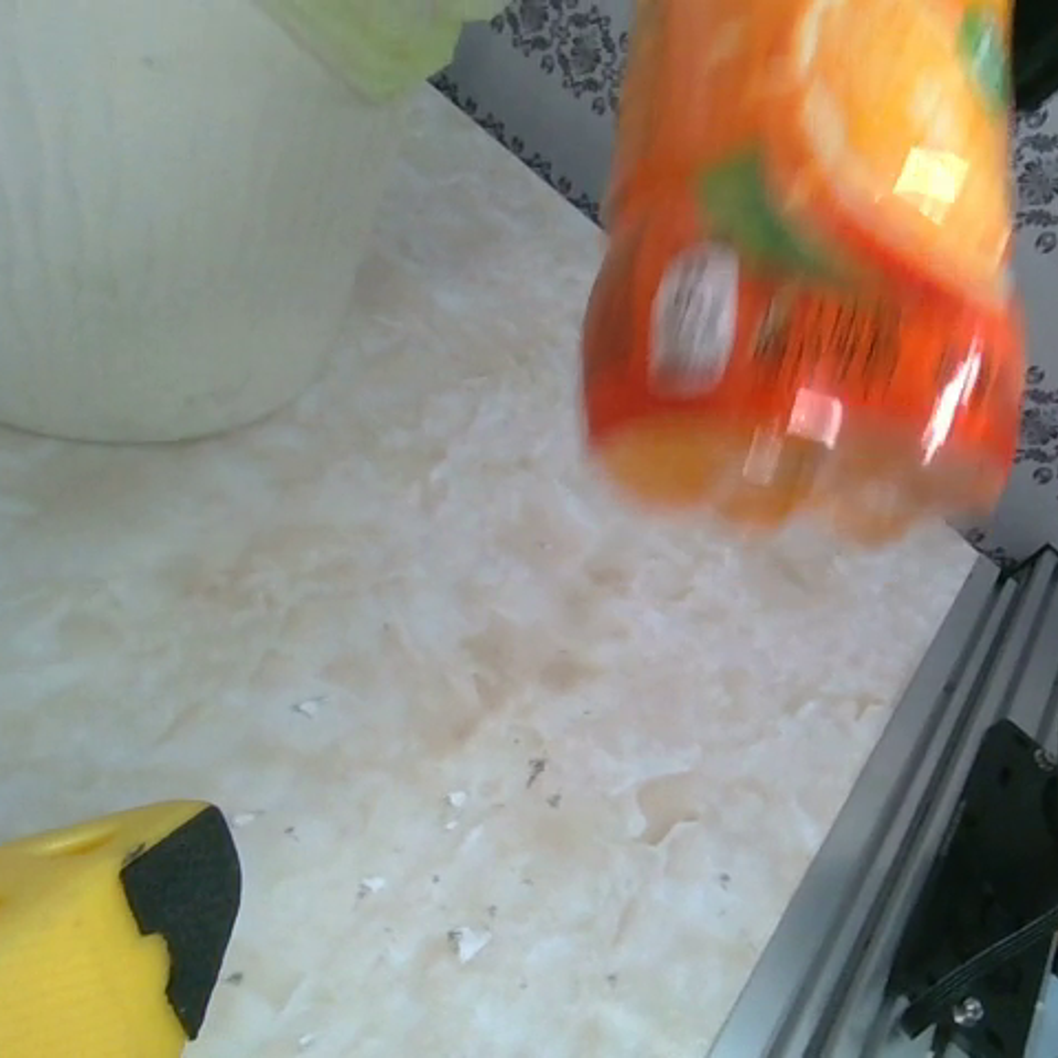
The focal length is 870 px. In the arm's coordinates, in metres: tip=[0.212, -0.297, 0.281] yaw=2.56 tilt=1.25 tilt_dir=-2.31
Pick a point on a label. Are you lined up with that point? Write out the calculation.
Label: pixel (849, 179)
Spot straight below the gripper: below the picture
Error right in the picture ≈ 0.002 m
Error up in the picture ≈ 0.067 m
Picture right, in the arm's axes = (cos(yaw), sin(yaw)) = (cos(2.56), sin(2.56)) = (-0.836, 0.549)
Picture up, in the arm's axes = (-sin(yaw), cos(yaw)) = (-0.549, -0.836)
Move = error right * picture right + error up * picture up = 0.002 * (-0.836, 0.549) + 0.067 * (-0.549, -0.836) = (-0.038, -0.055) m
New position = tip + move = (0.212, -0.297) + (-0.038, -0.055) = (0.174, -0.352) m
Length of the move = sqrt((-0.038)^2 + (-0.055)^2) = 0.067 m
Lined up (within 0.02 m)? 0.067 >= 0.02, so no
